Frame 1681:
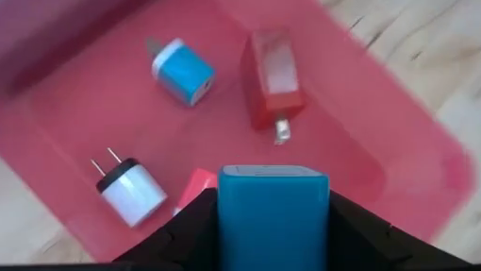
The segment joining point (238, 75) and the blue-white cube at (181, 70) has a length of 5.4 cm.
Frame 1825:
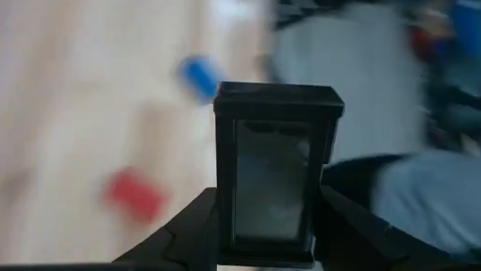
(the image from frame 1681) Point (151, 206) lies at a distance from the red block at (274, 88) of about 10.4 cm.
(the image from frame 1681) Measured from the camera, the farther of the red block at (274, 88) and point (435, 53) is point (435, 53).
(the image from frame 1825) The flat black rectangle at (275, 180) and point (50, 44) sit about 29.5 cm from each other.
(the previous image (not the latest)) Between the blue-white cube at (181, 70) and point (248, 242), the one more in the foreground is point (248, 242).
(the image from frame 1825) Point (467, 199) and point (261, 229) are 81.6 cm apart.
